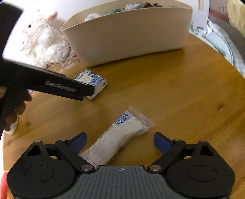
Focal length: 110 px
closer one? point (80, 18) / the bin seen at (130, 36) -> the bin seen at (130, 36)
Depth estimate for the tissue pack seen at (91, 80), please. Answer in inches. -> 8.8 in
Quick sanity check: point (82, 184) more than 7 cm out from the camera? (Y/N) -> N
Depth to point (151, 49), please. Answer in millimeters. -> 236 mm
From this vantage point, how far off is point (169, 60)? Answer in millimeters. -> 253 mm
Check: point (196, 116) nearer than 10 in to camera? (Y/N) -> Y
